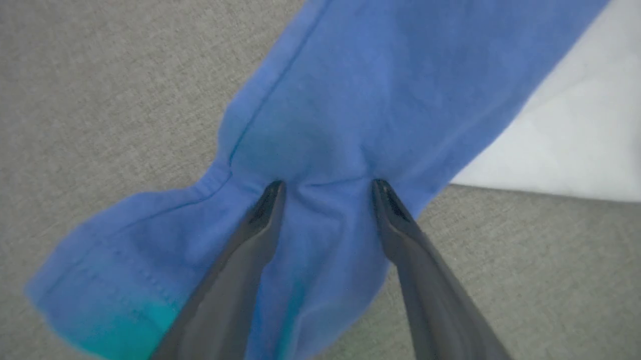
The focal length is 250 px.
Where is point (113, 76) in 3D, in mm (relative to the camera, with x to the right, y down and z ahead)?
(-80, -37, 92)

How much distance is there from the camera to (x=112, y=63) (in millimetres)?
91

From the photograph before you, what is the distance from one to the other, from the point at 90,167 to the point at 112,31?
54 mm

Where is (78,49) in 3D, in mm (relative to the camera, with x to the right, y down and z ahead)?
(-93, -47, 89)

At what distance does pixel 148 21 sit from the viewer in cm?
9.2

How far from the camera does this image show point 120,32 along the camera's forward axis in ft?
0.30

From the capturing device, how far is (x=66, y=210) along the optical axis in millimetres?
89

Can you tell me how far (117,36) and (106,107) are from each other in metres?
0.03

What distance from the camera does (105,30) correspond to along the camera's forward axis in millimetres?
91

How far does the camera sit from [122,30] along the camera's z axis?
0.09 meters

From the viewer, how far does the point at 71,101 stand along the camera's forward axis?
8.9cm

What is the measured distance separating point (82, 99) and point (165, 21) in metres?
0.04

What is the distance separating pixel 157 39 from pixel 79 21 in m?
0.03

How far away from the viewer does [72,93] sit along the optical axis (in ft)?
0.29

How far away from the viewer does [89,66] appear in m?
0.09

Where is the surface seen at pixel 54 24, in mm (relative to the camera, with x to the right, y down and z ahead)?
(-103, -57, 87)
